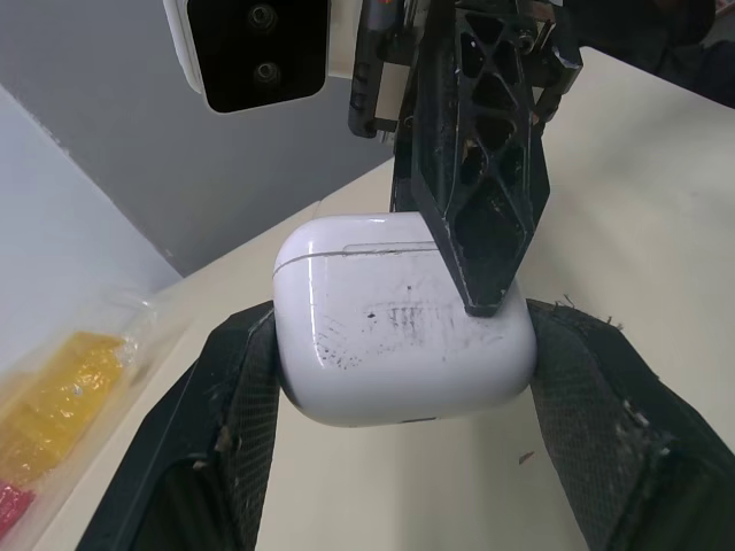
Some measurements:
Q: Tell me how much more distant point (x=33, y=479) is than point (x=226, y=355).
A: 34.1 cm
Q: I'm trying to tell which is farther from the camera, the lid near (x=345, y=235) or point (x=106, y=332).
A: Point (x=106, y=332)
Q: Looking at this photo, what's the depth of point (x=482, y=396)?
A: 8.4 cm
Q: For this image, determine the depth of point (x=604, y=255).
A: 23.8 cm
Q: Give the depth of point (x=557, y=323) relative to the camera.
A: 8.1 cm
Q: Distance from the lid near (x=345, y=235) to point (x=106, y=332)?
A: 53.4 cm
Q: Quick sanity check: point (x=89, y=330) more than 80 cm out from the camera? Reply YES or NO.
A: NO
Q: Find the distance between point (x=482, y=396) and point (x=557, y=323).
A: 1.9 cm
